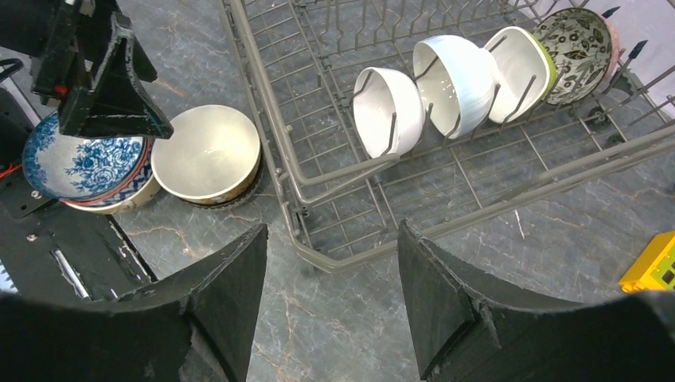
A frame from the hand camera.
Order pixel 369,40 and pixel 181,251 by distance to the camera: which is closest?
For pixel 369,40 versus pixel 181,251, closer to the camera is pixel 181,251.
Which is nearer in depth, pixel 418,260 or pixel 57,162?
Between pixel 418,260 and pixel 57,162, the one that comes first in depth is pixel 418,260.
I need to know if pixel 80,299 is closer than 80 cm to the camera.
Yes.
